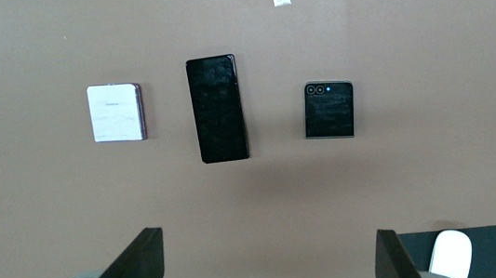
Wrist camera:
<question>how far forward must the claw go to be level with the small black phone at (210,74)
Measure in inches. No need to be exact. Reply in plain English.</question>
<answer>14 inches or so.</answer>
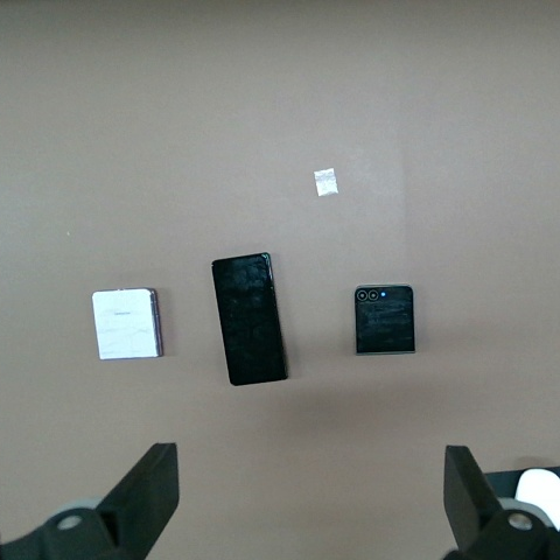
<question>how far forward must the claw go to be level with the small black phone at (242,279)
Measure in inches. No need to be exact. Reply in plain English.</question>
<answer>15 inches or so.</answer>
